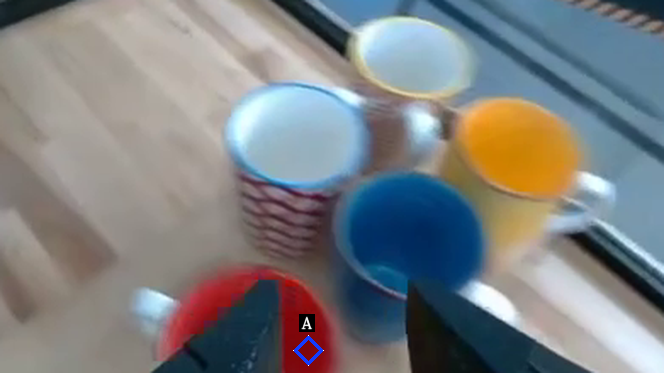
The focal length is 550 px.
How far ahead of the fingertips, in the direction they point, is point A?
about 14.3 cm
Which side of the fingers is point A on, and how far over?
left by 0.4 cm
